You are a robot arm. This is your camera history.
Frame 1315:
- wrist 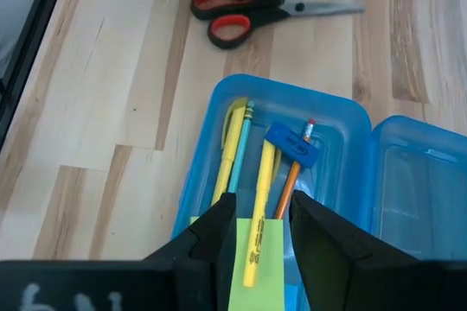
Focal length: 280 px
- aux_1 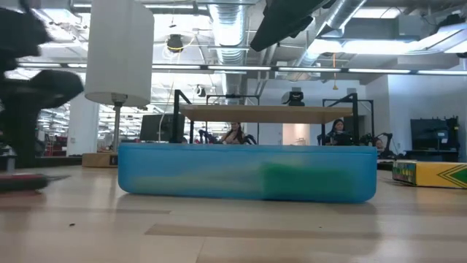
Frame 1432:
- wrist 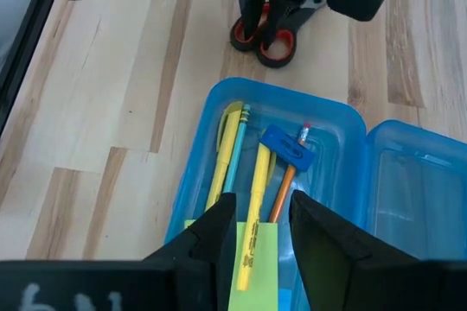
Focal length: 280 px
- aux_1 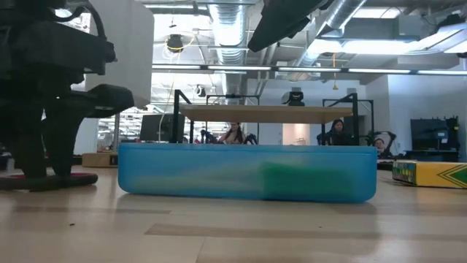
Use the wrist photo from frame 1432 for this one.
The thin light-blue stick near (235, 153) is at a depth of 256mm.
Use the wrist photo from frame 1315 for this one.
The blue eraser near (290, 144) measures 24mm across.
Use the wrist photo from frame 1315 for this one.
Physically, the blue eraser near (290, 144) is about 50mm in length.
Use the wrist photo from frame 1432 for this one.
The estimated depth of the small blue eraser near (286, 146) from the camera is 252mm.
